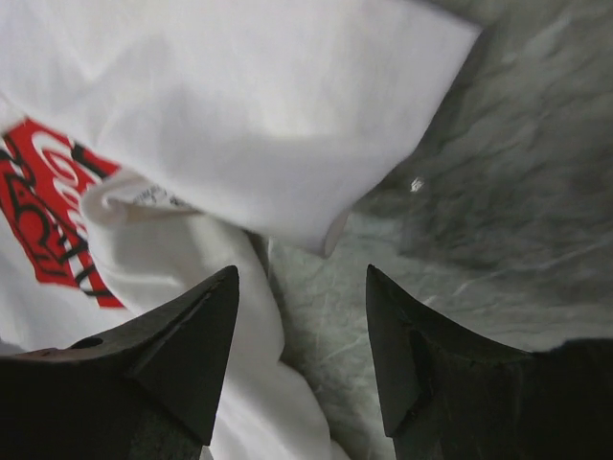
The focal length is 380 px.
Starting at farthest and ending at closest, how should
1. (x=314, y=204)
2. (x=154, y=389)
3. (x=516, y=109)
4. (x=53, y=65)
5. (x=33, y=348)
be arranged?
(x=33, y=348)
(x=53, y=65)
(x=314, y=204)
(x=516, y=109)
(x=154, y=389)

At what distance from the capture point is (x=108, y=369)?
0.187ft

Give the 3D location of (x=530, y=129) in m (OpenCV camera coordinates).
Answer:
(0.067, -0.031, 0.116)

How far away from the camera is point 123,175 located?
0.163 metres

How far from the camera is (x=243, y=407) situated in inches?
8.09

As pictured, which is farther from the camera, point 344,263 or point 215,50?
point 344,263

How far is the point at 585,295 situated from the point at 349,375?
125 mm

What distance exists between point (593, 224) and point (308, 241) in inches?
3.74

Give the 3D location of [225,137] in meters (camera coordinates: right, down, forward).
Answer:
(-0.035, -0.036, 0.148)

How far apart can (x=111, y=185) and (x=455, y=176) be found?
0.139m

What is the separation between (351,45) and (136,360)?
108mm

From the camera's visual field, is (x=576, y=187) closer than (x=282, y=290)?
Yes

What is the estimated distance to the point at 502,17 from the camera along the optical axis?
0.352ft

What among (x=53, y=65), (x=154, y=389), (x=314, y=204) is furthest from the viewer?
(x=53, y=65)

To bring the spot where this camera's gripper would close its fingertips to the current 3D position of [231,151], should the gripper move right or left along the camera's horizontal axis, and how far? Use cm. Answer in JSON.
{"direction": "left", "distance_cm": 2.7}

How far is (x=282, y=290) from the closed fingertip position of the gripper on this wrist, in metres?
0.061

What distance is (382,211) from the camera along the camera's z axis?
0.506ft

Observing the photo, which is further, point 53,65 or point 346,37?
point 53,65

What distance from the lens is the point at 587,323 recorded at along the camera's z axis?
13.5 cm

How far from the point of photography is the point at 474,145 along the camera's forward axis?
12.6 centimetres

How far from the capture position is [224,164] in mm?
147

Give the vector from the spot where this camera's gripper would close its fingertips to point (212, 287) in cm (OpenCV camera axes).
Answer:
(-2.7, 0.0, -3.2)

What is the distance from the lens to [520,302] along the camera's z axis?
0.470 ft

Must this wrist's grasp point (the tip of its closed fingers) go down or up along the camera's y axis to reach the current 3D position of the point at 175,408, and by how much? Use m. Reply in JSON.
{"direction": "down", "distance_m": 0.022}

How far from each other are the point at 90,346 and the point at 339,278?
0.404ft

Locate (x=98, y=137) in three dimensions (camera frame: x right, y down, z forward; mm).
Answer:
(-96, -40, 166)
